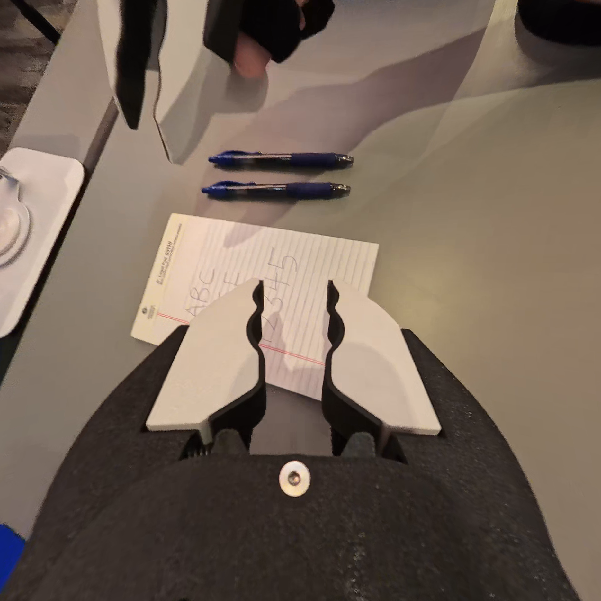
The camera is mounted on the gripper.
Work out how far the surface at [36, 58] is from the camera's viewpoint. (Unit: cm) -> roughly 166.8cm
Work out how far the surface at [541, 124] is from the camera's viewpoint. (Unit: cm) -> roughly 19.2cm
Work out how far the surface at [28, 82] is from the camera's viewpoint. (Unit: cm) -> roughly 164.5cm
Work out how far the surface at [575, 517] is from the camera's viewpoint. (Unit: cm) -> roughly 15.2cm
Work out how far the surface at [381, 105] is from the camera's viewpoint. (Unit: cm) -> roughly 22.6cm
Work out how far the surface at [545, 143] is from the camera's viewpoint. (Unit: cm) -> roughly 18.9cm
